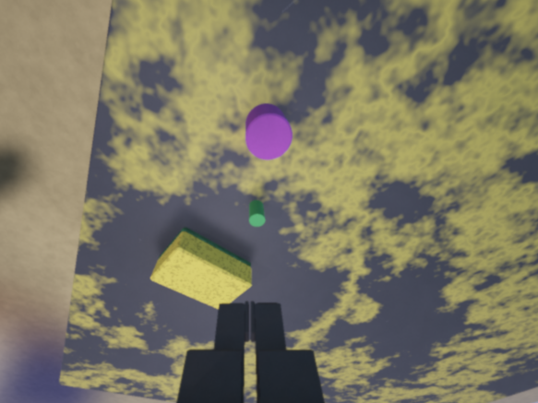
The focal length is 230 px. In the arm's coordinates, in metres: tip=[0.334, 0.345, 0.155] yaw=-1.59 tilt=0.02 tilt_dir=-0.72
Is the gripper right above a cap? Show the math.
Cap: at (257, 213)
Going straight down, the gripper lands at: (247, 190)
Error right in the picture ≈ 0.008 m
Error up in the picture ≈ -0.011 m
Picture right, in the arm's axes = (cos(yaw), sin(yaw)) = (cos(-1.59), sin(-1.59)) = (-0.019, -1.000)
Picture up, in the arm's axes = (-sin(yaw), cos(yaw)) = (1.000, -0.019)
Move = error right * picture right + error up * picture up = 0.008 * (-0.019, -1.000) + (-0.011) * (1.000, -0.019) = (-0.011, -0.008) m
New position = tip + move = (0.334, 0.345) + (-0.011, -0.008) = (0.323, 0.337) m
Distance to move = sqrt((-0.011)^2 + (-0.008)^2) = 0.014 m
Lined up (within 0.02 m)? 0.014 < 0.02, so yes
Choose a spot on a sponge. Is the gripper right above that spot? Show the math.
Sponge: at (202, 269)
Going straight down, the gripper lands at: (247, 190)
Error right in the picture ≈ -0.049 m
Error up in the picture ≈ -0.075 m
Picture right, in the arm's axes = (cos(yaw), sin(yaw)) = (cos(-1.59), sin(-1.59)) = (-0.019, -1.000)
Picture up, in the arm's axes = (-sin(yaw), cos(yaw)) = (1.000, -0.019)
Move = error right * picture right + error up * picture up = -0.049 * (-0.019, -1.000) + (-0.075) * (1.000, -0.019) = (-0.074, 0.050) m
New position = tip + move = (0.334, 0.345) + (-0.074, 0.050) = (0.260, 0.395) m
Distance to move = sqrt((-0.074)^2 + 0.050^2) = 0.089 m
Lined up (within 0.02 m)? 0.089 >= 0.02, so no
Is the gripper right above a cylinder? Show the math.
Cylinder: at (268, 132)
Going straight down, the gripper lands at: (247, 190)
Error right in the picture ≈ 0.014 m
Error up in the picture ≈ 0.068 m
Picture right, in the arm's axes = (cos(yaw), sin(yaw)) = (cos(-1.59), sin(-1.59)) = (-0.019, -1.000)
Picture up, in the arm's axes = (-sin(yaw), cos(yaw)) = (1.000, -0.019)
Move = error right * picture right + error up * picture up = 0.014 * (-0.019, -1.000) + 0.068 * (1.000, -0.019) = (0.068, -0.015) m
New position = tip + move = (0.334, 0.345) + (0.068, -0.015) = (0.402, 0.330) m
Distance to move = sqrt(0.068^2 + (-0.015)^2) = 0.070 m
Lined up (within 0.02 m)? 0.070 >= 0.02, so no
